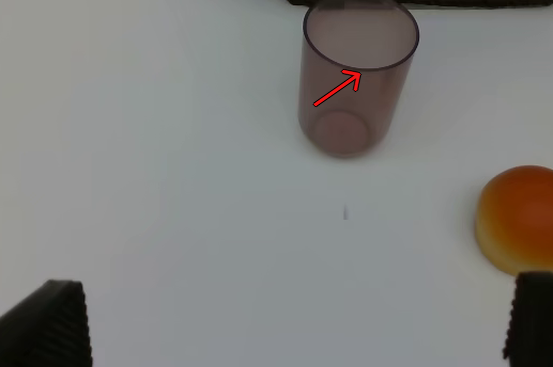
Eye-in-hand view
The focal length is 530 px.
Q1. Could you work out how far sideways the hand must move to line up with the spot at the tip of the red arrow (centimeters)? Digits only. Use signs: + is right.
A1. 4.8

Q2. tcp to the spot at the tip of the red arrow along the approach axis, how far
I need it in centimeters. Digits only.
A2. 21.3

